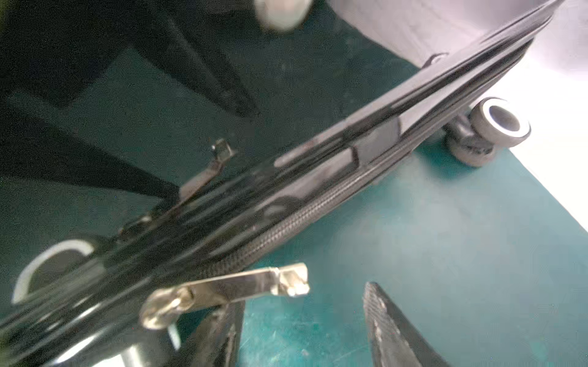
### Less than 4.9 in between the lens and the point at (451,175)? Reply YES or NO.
NO.

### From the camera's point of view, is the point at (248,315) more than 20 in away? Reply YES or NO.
NO.

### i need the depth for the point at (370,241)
About 8.2 in.

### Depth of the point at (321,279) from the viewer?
About 7.5 in.

